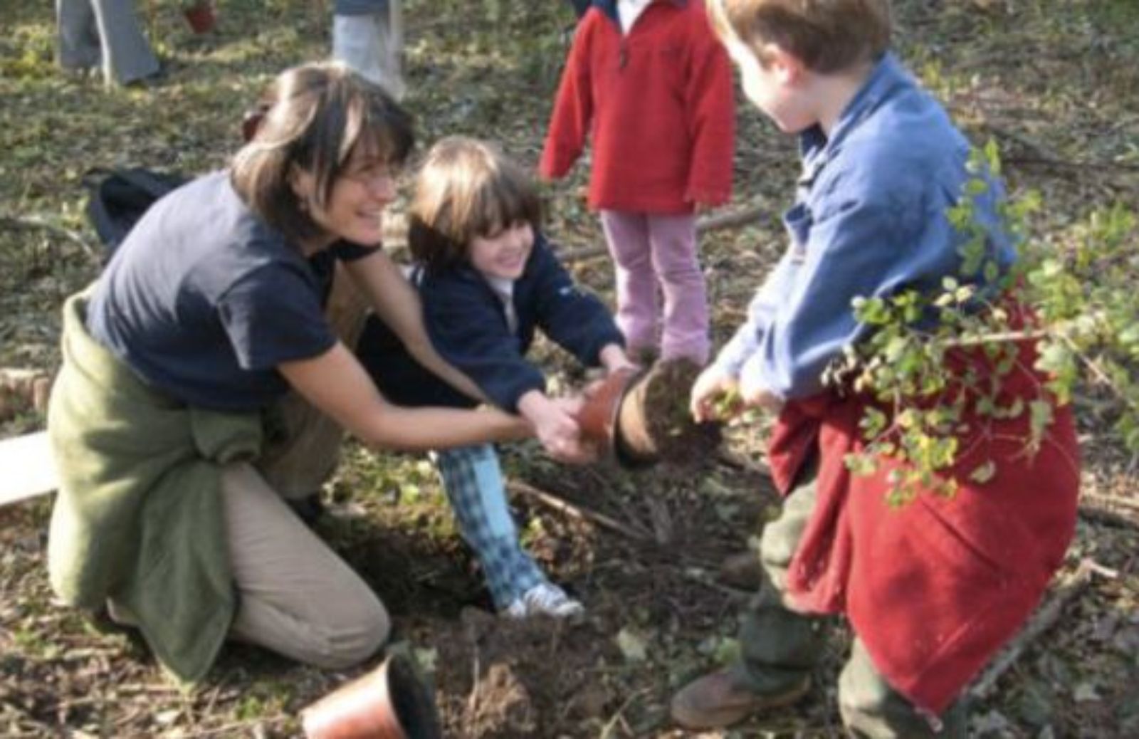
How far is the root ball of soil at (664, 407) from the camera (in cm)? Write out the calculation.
Edges: (610, 435), (721, 435)
Physical size ≈ 22.6 cm
Size in the image = 721 - 610 = 111 px
Focal length ≈ 1440 px
Depth = focal length * physical size / size in the image = 1440 * 22.6 / 111 = 293.2 cm
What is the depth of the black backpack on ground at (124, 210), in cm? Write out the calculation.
Edges: (107, 254), (189, 177)
Physical size ≈ 30.1 cm
Size in the image = sqrt((189 - 107)^2 + (254 - 177)^2) = 112 px
Depth = focal length * physical size / size in the image = 1440 * 30.1 / 112 = 387.0 cm
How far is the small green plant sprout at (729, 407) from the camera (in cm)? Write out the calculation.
Edges: (727, 389), (727, 421)
Physical size ≈ 6.0 cm
Size in the image = 421 - 389 = 32 px
Depth = focal length * physical size / size in the image = 1440 * 6.0 / 32 = 270.0 cm
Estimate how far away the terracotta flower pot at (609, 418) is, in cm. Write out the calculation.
Edges: (624, 369), (624, 466)
Physical size ≈ 20.9 cm
Size in the image = 466 - 369 = 97 px
Depth = focal length * physical size / size in the image = 1440 * 20.9 / 97 = 310.3 cm
